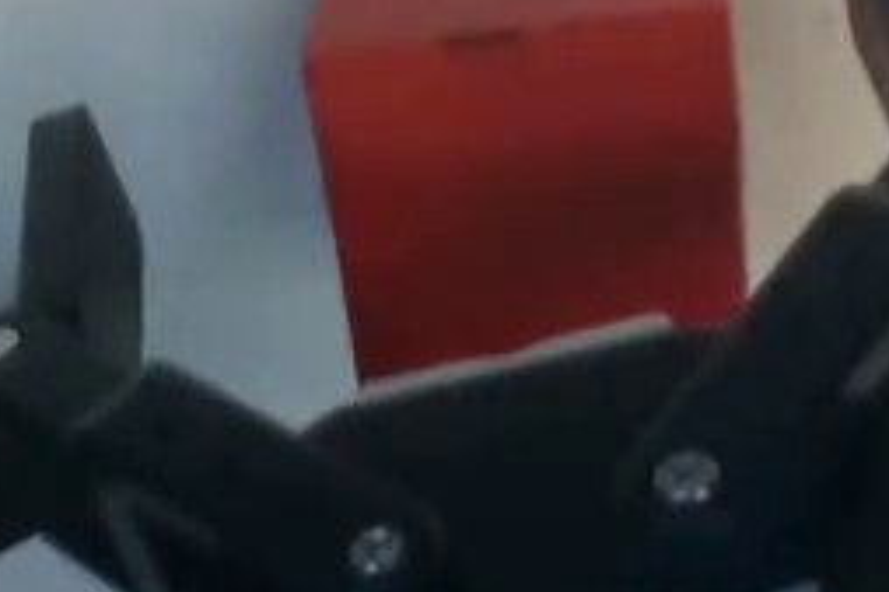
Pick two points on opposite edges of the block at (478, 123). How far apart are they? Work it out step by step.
True size ≈ 4.8 cm
Opposite edges: (317, 149), (735, 82)
Size in the image = sqrt((735 - 317)^2 + (149 - 82)^2) = 423 px
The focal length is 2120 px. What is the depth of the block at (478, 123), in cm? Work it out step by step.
Distance = focal length * true size / size in the image = 2120 * 4.8 / 423 = 24.1 cm
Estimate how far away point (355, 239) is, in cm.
25.8
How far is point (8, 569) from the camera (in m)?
0.36
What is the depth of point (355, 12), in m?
0.25
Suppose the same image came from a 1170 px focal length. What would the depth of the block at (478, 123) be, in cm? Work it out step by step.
Distance = focal length * true size / size in the image = 1170 * 4.8 / 423 = 13.3 cm
